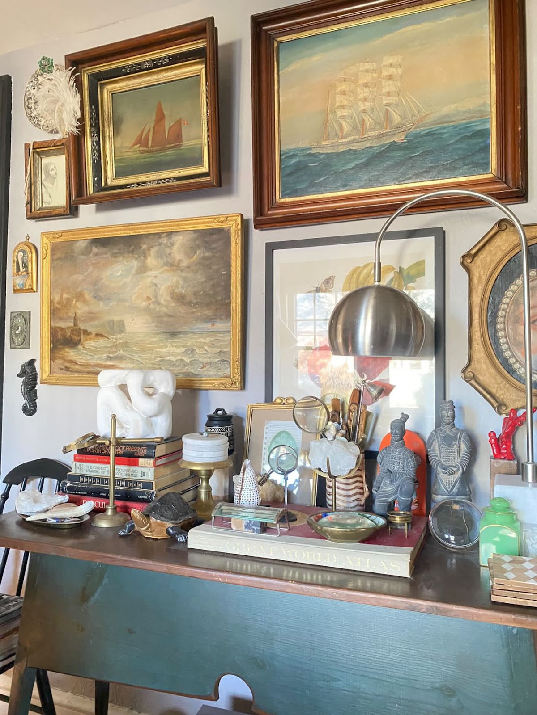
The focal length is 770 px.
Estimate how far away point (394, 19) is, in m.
1.74
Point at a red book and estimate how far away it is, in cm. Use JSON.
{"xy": [129, 459], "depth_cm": 172.2}
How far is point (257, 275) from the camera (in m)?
1.90
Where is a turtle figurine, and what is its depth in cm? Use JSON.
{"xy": [163, 518], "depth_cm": 157.3}
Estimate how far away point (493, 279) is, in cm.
167.6
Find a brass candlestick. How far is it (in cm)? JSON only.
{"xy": [112, 443], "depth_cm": 166.2}
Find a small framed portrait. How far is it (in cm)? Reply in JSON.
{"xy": [48, 179], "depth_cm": 215.7}
